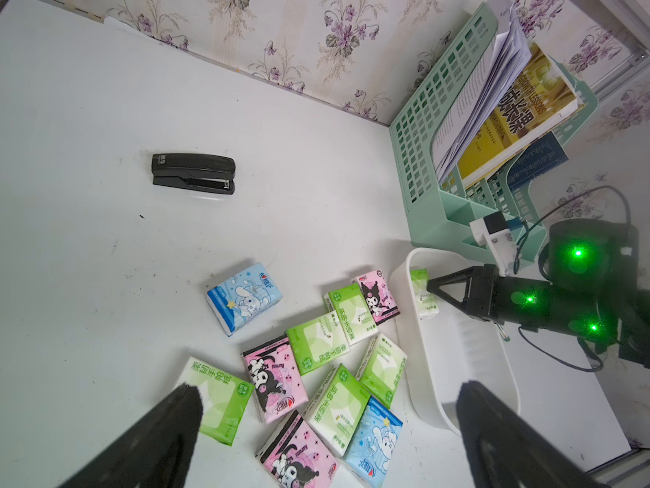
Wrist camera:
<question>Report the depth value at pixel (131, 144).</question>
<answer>38.4 cm, roughly.</answer>
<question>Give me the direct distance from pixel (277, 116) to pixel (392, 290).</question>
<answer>roughly 37.8 cm</answer>
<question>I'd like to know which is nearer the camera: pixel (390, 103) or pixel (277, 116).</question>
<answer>Pixel (277, 116) is closer to the camera.</answer>
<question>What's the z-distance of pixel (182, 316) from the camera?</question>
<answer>About 31.9 cm.</answer>
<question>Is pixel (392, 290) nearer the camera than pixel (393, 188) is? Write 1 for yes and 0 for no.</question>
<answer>1</answer>
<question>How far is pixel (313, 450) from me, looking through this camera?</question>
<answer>It's 29.0 cm away.</answer>
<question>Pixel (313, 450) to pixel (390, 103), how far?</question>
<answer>I get 68.5 cm.</answer>
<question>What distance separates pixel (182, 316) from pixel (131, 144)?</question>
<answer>Around 24.2 cm, point to point.</answer>
